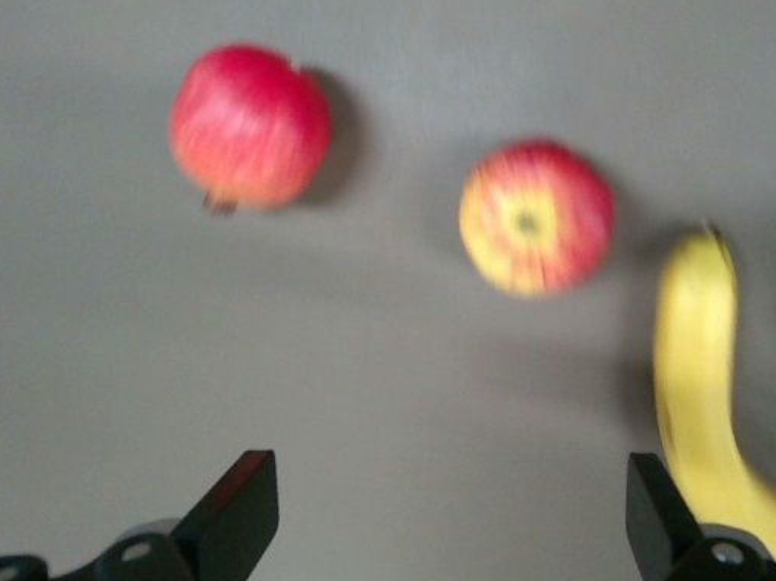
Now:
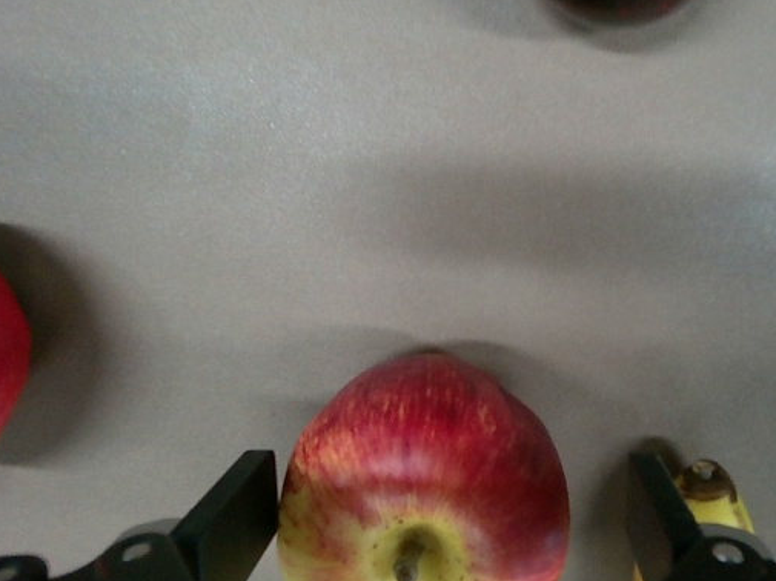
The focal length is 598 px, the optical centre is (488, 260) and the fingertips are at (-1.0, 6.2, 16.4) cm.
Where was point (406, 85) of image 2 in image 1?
out of view
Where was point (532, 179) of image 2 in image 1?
[617, 49]
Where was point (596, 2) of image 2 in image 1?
out of view
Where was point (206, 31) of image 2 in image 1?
out of view
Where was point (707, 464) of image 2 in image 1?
[710, 225]
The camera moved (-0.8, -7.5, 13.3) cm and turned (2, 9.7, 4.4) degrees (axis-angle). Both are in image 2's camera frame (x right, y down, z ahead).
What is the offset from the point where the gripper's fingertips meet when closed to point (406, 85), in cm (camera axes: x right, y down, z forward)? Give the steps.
Match in image 1: out of view, so can't triangulate
Depth ≈ 17.7 cm
Right of the camera = (x − centre x) × depth / focal length = (406 − 488) × 17.7 / 598 = -2.4 cm
Down from the camera = (y − centre y) × depth / focal length = (85 − 260) × 17.7 / 598 = -5.2 cm
Offset = (right, down, depth) − fingertips = (-2.4, -5.2, 17.7) − (-1.0, 6.2, 16.4) = (-1.4, -11.4, 1.3) cm
If I closed now, would that point be between the fingertips? no
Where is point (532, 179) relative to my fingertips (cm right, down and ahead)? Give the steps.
Match in image 1: (617, 49)
Lens distortion: small
Without the rotation = (617, 49) rotated by (-2, -9.7, -4.4) degrees = (498, 71)
Shift in y = 71 − 179 = -108 px
Pixels from centre = 71 − 260 = -189 px
Depth = (focal length × move down − pixels from centre × move ahead) / shift = (598 × (-7.5) − (-189) × 13.3) / (-108) = (-4485 − (-2513.7)) / (-108) = -1971.3 / (-108) = 18.3 cm
Right of the camera = (x − centre x) × depth / focal length = (532 − 488) × 18.3 / 598 = 1.3 cm
Down from the camera = (y − centre y) × depth / focal length = (179 − 260) × 18.3 / 598 = -2.5 cm
Offset = (right, down, depth) − fingertips = (1.3, -2.5, 18.3) − (-1.0, 6.2, 16.4) = (2.3, -8.7, 1.9) cm
If I closed now, would that point be between the fingertips? no
